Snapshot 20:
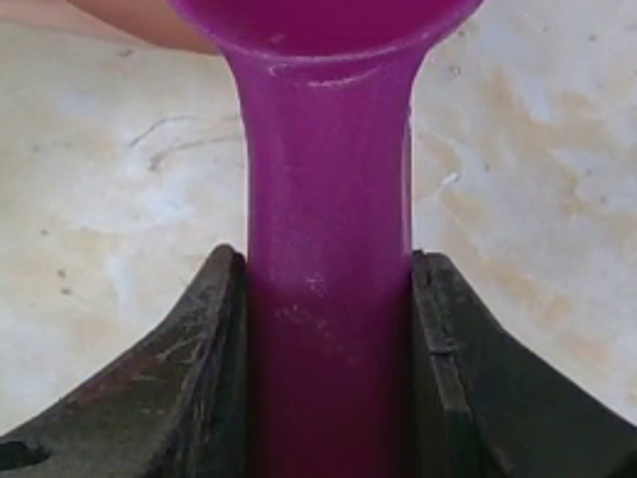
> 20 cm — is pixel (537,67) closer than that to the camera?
no
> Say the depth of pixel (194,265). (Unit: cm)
Approximately 26.5 cm.
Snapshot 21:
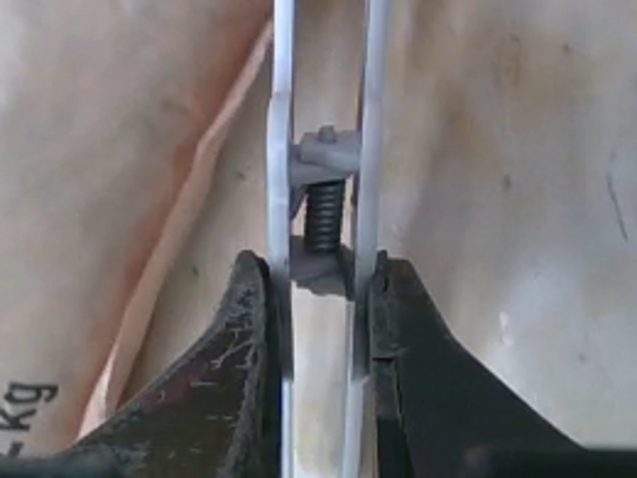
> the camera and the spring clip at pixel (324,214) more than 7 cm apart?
yes
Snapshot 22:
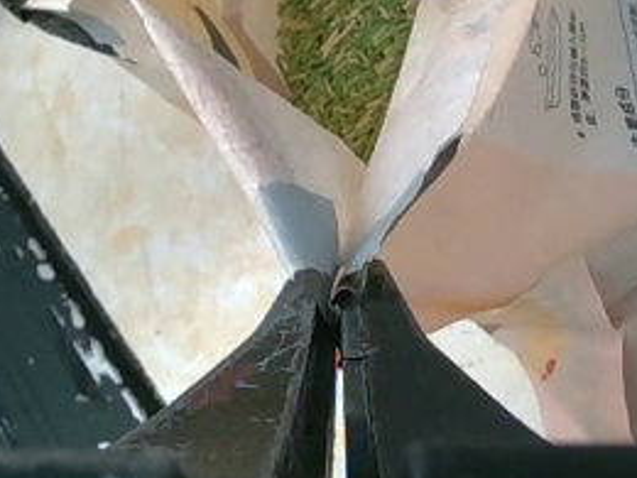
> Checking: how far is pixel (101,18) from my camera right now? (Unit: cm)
Looks like 16.0 cm.
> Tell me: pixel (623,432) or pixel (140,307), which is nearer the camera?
Closer: pixel (623,432)
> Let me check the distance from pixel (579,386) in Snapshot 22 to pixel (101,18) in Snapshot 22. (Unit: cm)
Straight line: 19.7 cm.
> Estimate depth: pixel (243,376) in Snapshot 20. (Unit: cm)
Approximately 11.4 cm.
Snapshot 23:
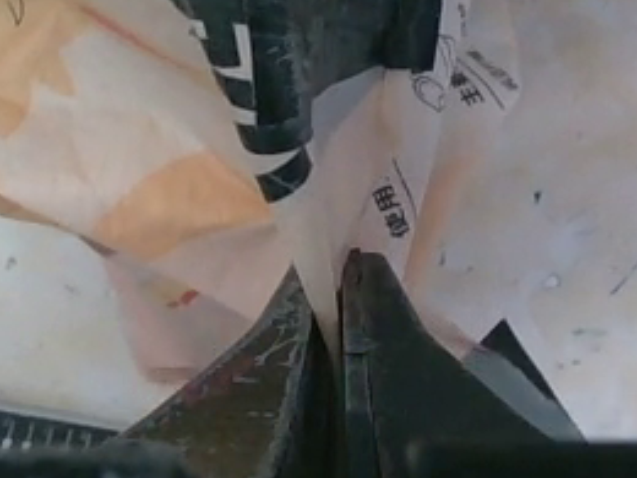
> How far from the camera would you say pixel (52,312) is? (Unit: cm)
I'd estimate 26.6 cm.
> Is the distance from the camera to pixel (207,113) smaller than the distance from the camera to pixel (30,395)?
yes
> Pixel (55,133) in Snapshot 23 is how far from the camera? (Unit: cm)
About 14.6 cm.
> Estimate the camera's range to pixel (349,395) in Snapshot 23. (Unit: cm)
Estimated at 9.3 cm.
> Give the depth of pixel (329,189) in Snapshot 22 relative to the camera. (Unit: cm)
Depth: 14.0 cm.
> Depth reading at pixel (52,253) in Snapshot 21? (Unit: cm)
Maybe 19.1 cm.
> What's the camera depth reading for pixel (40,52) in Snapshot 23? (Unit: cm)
The camera is 14.1 cm from pixel (40,52) in Snapshot 23.
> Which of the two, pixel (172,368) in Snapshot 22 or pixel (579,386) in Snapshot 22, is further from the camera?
Pixel (172,368) in Snapshot 22 is further away.
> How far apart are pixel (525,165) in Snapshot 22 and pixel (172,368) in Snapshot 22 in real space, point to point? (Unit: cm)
~29.2 cm
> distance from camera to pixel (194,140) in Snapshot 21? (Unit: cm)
Looks like 18.9 cm.
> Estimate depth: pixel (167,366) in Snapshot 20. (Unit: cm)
10.0 cm.
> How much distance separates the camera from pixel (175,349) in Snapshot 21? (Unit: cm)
I'd estimate 23.7 cm.
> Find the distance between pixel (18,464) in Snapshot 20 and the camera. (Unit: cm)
Somewhere near 7.5 cm.
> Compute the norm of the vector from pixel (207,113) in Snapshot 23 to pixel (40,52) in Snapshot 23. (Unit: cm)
About 2.8 cm.
